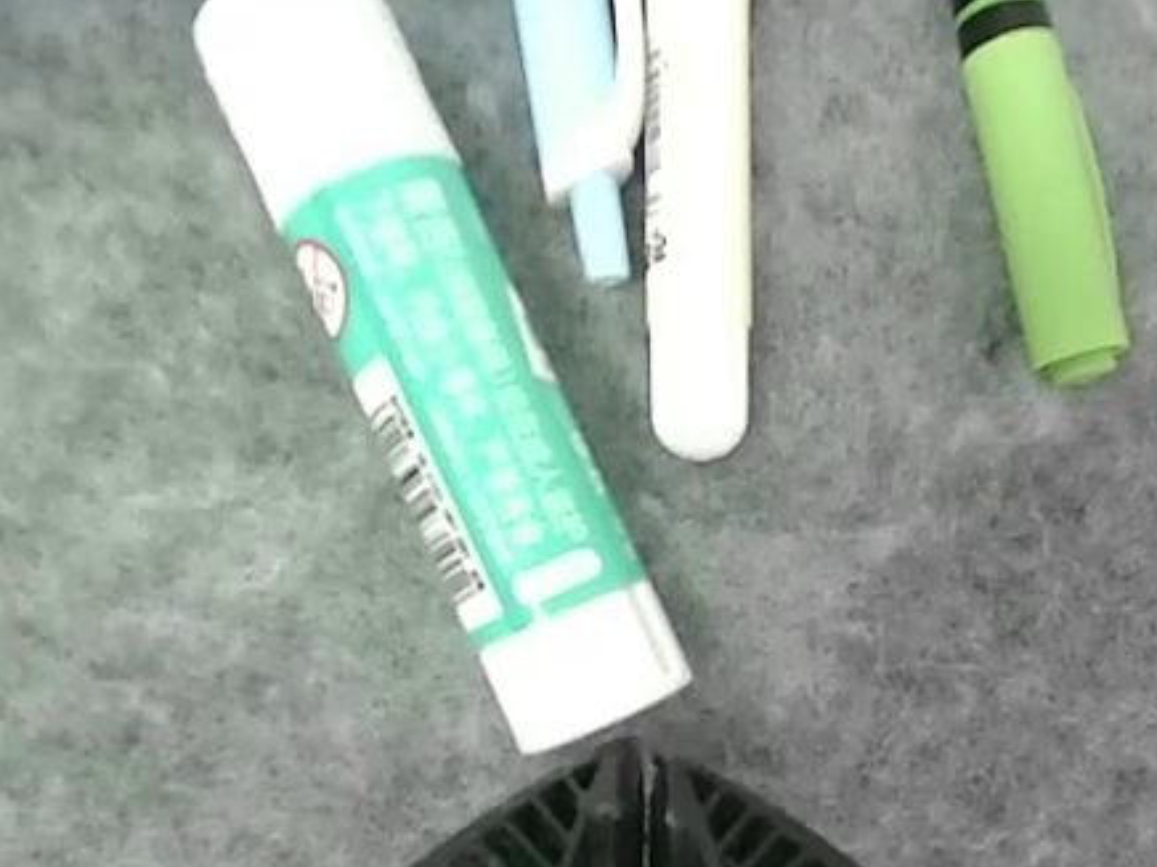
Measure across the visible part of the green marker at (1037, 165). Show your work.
Physical size ≈ 1.3 cm
Endpoints: (984, 178), (1098, 151)
Apparent size = √((1098 - 984)² + (178 - 151)²) = 117 px
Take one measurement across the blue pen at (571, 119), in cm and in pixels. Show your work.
Physical size ≈ 1.2 cm
Endpoints: (534, 122), (640, 116)
Apparent size = √((640 - 534)² + (122 - 116)²) = 106 px
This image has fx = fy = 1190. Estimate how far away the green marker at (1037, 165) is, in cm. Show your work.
Distance from the camera = focal length · physical size / apparent size = 1190 · 1.3 / 117 = 13.2 cm
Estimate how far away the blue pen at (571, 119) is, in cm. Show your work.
Distance from the camera = focal length · physical size / apparent size = 1190 · 1.2 / 106 = 13.5 cm
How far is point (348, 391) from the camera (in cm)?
13.5
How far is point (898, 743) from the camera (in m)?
0.145
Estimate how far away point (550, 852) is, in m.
0.119
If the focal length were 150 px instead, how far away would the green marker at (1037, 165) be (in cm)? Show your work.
Distance from the camera = focal length · physical size / apparent size = 150 · 1.3 / 117 = 1.7 cm
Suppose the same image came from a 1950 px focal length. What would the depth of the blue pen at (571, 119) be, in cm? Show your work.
Distance from the camera = focal length · physical size / apparent size = 1950 · 1.2 / 106 = 22.1 cm
